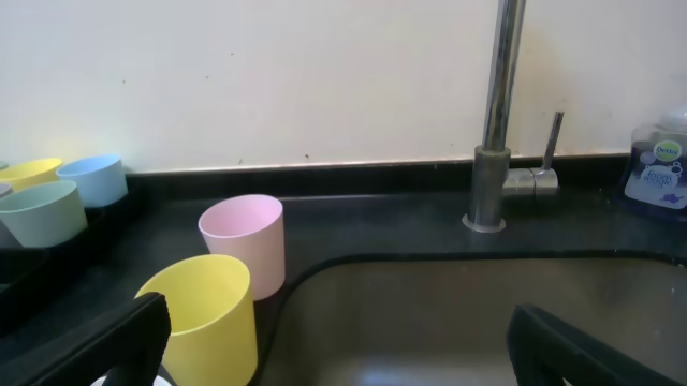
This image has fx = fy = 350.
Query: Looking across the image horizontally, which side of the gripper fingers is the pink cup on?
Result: Left
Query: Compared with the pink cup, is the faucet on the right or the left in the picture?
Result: Right
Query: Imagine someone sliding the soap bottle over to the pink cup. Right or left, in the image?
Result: Left
